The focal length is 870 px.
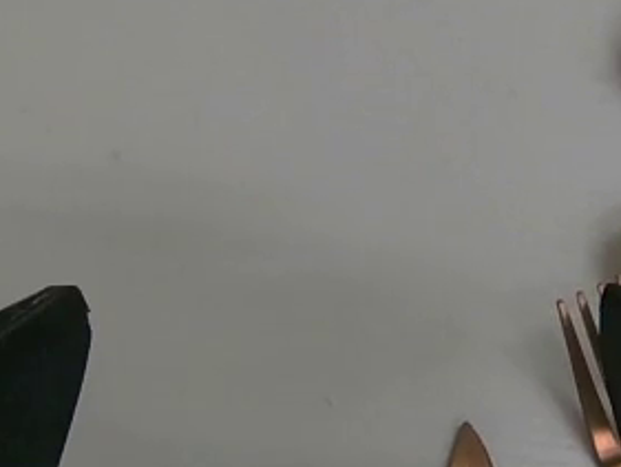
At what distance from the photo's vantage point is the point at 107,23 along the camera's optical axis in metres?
0.288

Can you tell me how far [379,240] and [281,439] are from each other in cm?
6.2

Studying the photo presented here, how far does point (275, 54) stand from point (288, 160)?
0.042 m

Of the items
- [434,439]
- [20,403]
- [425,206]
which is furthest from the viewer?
[425,206]

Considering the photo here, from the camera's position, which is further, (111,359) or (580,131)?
(580,131)

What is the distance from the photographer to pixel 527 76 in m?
0.270

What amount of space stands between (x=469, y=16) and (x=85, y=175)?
0.134m

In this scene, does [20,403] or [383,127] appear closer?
[20,403]

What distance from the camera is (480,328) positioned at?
22.7 cm

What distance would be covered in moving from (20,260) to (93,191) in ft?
0.091

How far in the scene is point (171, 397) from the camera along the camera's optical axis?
0.222m

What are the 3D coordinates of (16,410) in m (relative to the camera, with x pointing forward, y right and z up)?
(0.126, -0.041, -0.025)

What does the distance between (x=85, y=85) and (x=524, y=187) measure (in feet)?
0.458

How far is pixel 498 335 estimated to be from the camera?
0.226m

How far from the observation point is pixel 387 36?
280 mm

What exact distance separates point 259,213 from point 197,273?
0.081 feet

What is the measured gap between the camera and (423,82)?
270mm

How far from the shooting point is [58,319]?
0.142 metres

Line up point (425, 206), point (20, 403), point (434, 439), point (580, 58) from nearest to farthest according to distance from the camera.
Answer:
point (20, 403) → point (434, 439) → point (425, 206) → point (580, 58)

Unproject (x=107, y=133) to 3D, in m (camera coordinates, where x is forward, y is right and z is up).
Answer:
(0.265, -0.061, 0.030)

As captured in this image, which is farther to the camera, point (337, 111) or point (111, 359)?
point (337, 111)

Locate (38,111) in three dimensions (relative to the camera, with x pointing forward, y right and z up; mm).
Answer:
(271, -83, 38)

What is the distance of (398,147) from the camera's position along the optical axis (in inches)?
10.16
